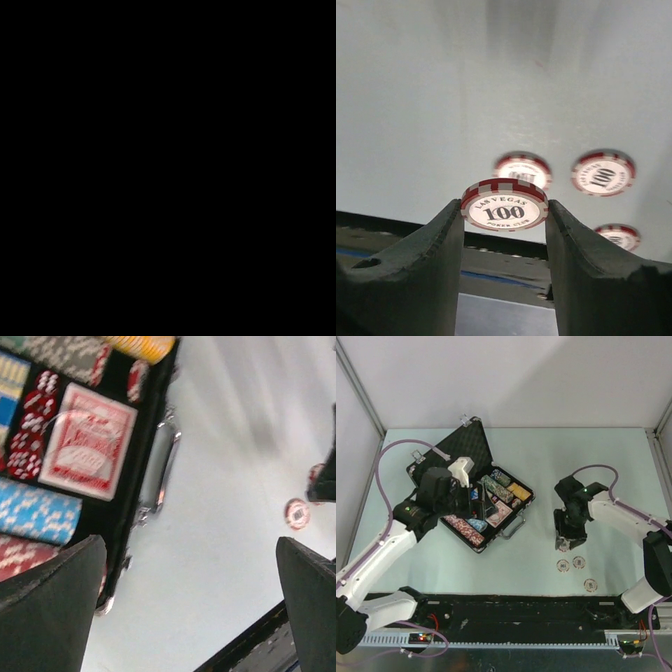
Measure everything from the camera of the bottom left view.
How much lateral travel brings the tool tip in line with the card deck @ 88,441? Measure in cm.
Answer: 9.0 cm left, more or less.
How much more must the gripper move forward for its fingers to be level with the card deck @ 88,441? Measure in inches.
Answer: Approx. 5.7 in.
